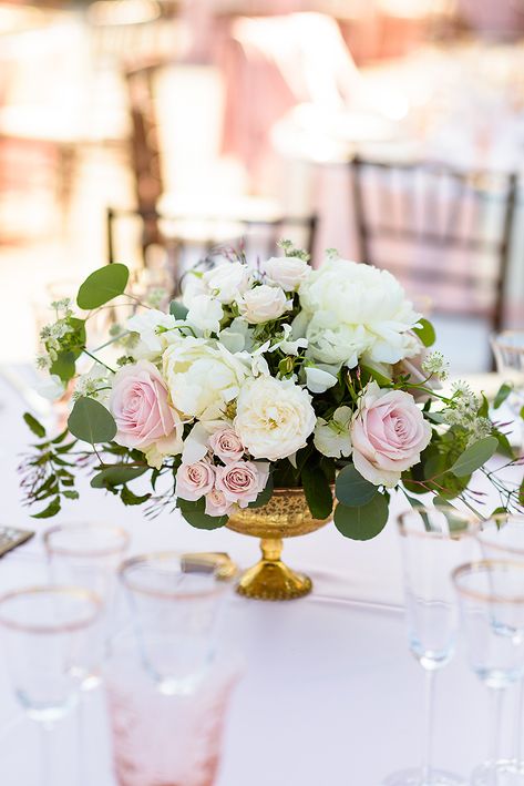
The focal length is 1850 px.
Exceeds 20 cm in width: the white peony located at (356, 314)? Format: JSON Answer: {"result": false}
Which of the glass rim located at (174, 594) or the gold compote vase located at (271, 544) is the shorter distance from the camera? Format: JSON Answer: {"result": "glass rim"}
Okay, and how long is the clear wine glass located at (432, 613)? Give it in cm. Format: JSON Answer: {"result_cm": 23}
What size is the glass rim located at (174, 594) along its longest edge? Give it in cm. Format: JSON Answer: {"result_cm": 9}
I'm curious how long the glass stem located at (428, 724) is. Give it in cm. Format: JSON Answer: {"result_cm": 10}
